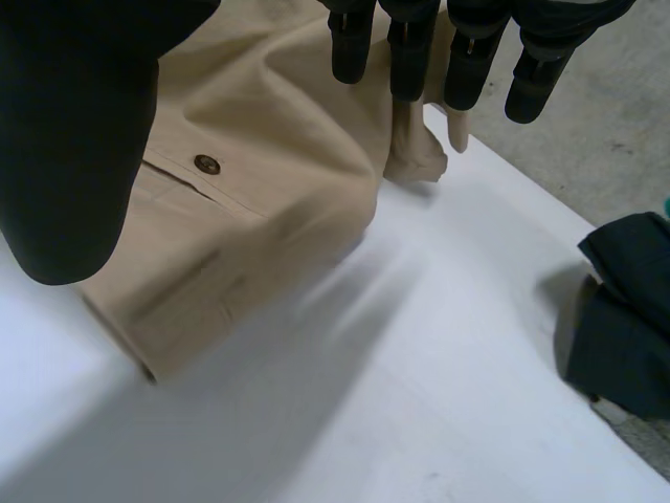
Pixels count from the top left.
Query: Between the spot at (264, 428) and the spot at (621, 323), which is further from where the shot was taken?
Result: the spot at (621, 323)
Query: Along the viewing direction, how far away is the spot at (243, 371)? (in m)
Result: ~0.198 m
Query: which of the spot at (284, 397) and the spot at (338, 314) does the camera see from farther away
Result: the spot at (338, 314)
